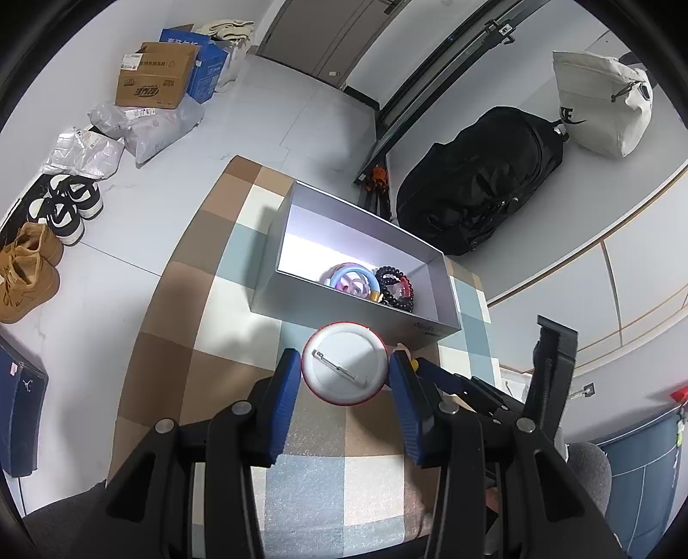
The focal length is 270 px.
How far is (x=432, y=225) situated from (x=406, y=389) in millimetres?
546

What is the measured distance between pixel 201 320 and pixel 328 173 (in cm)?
107.6

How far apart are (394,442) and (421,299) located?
0.159 metres

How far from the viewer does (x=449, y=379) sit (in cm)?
23.0

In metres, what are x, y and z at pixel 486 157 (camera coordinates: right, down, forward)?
(0.299, -0.283, 0.441)

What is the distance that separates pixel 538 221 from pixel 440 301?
0.401 metres

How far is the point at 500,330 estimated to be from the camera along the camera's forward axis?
66.0 cm

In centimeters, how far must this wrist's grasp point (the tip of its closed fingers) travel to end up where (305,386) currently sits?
8.3

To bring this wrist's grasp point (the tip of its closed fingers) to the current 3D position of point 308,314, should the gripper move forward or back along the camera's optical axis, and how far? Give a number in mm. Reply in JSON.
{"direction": "forward", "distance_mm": 74}

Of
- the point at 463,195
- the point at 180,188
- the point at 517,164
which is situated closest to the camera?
the point at 517,164

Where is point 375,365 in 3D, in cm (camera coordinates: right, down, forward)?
(1.5, 3.4, 12.3)

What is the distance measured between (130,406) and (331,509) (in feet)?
0.536

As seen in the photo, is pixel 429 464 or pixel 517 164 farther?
pixel 517 164

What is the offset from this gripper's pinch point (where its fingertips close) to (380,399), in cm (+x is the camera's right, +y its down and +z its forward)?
(3.4, 6.2, 9.6)

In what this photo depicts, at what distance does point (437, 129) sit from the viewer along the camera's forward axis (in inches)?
37.11

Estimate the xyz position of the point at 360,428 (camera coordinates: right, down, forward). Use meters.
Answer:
(0.015, 0.115, 0.204)

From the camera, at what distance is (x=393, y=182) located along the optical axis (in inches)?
46.09

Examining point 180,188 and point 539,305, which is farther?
point 180,188

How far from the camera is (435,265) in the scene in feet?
0.947

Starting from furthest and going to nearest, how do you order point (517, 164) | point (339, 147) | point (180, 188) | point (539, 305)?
1. point (339, 147)
2. point (180, 188)
3. point (539, 305)
4. point (517, 164)

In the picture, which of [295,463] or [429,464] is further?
[295,463]

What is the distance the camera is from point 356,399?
115 mm

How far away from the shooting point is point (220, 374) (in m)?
0.167

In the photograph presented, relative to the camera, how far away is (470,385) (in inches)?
8.55

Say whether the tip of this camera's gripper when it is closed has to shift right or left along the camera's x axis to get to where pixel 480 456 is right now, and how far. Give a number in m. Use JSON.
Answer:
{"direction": "right", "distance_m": 0.036}

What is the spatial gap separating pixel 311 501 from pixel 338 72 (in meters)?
2.576

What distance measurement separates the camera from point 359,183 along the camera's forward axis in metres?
1.118
